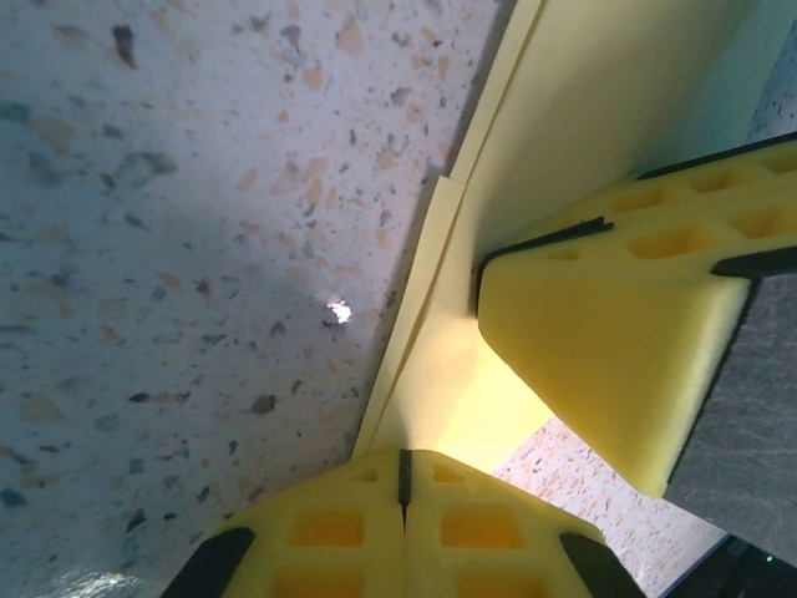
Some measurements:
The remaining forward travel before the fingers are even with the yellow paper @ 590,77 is 2.6 centimeters.
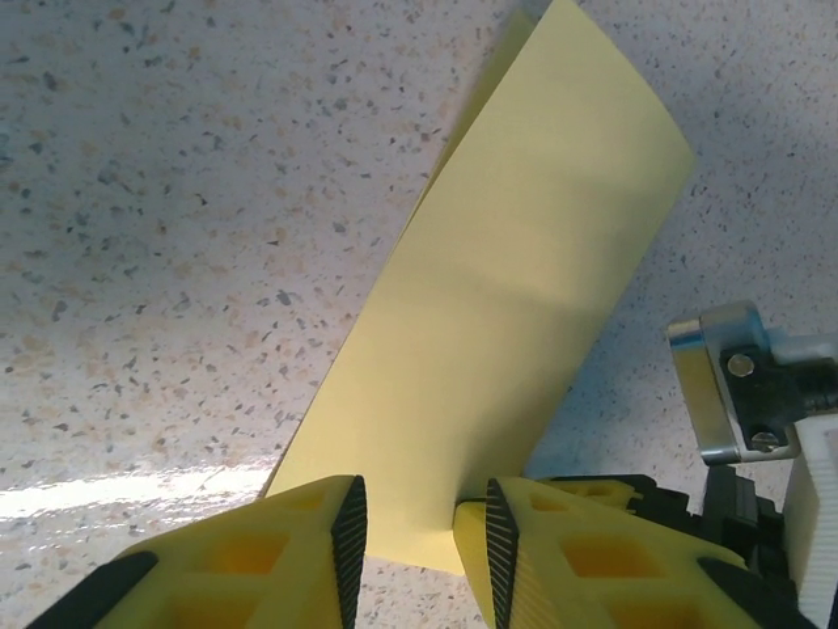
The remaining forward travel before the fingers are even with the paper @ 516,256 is 11.1 centimeters.
